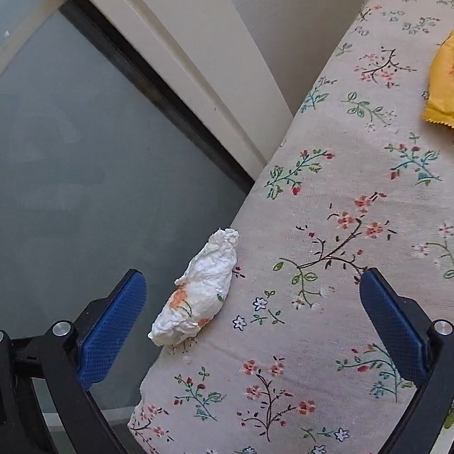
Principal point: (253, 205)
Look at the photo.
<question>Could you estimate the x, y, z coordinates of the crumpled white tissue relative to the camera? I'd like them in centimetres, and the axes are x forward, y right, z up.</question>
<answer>[15.5, -3.5, -5.8]</answer>
